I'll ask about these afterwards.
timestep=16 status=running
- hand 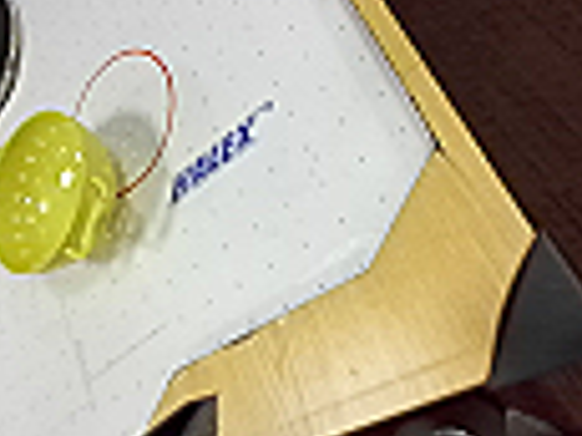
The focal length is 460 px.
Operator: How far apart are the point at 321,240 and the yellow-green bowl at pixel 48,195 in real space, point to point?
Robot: 24.4cm.
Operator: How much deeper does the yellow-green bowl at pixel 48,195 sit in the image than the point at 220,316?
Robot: 9.4cm.
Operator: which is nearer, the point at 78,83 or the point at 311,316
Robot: The point at 311,316.
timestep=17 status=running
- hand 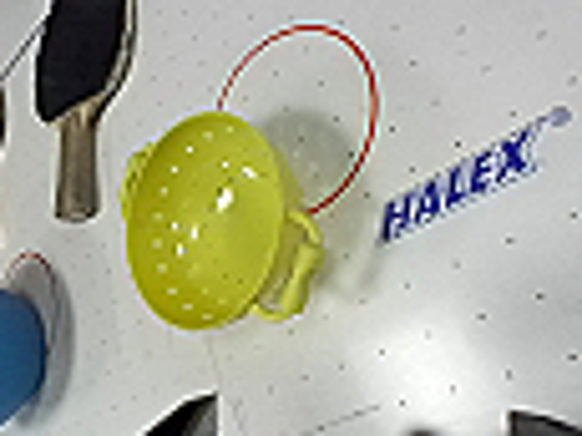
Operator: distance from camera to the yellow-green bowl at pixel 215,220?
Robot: 29.1cm.
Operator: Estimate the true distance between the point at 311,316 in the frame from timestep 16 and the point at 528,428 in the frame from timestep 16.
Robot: 14.1cm.
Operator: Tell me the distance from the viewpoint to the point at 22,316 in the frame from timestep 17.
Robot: 40.6cm.
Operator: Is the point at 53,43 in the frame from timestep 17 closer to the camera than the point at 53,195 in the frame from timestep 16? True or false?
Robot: False.
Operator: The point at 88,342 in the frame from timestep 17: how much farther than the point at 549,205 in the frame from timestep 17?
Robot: 18.9cm.
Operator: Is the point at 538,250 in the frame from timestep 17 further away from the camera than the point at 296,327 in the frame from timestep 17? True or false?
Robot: False.
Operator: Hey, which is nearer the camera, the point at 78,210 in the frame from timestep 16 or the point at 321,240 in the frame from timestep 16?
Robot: The point at 321,240 in the frame from timestep 16.
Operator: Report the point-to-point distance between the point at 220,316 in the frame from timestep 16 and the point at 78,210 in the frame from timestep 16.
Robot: 11.0cm.
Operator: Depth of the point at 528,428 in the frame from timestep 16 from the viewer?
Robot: 10.4cm.
